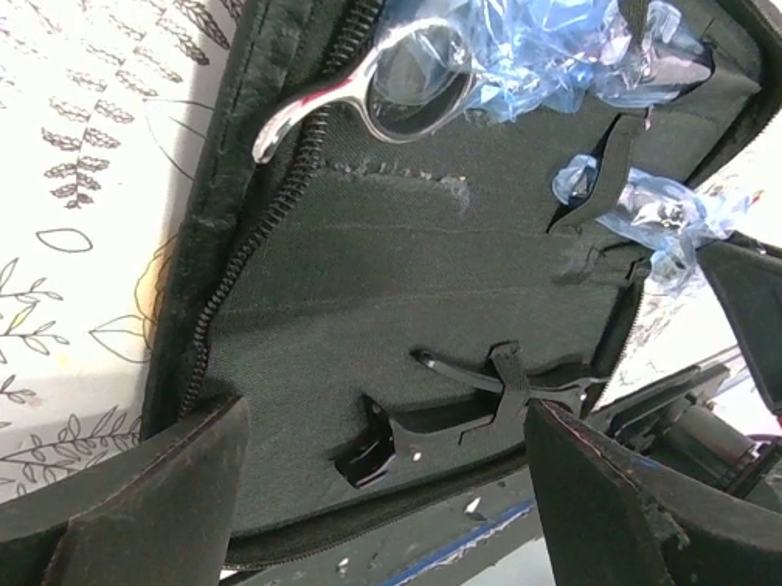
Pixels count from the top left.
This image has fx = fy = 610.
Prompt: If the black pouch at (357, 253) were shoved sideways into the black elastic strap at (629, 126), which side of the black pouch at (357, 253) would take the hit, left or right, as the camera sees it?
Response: Right

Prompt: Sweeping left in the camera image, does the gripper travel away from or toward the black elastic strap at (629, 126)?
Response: Away from

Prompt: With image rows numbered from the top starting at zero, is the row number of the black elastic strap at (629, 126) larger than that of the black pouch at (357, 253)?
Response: No

